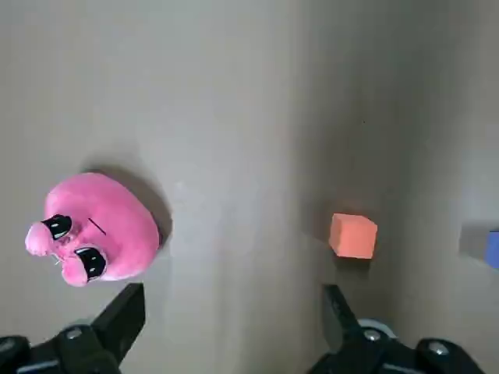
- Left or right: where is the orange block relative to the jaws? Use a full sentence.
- The orange block lies to the gripper's right.
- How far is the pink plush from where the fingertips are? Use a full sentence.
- Distance from the claw tips to the pink plush is estimated at 35.2 cm.
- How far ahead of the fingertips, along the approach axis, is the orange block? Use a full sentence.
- The fingertips would draw level with the orange block after a forward move of 34.7 cm.
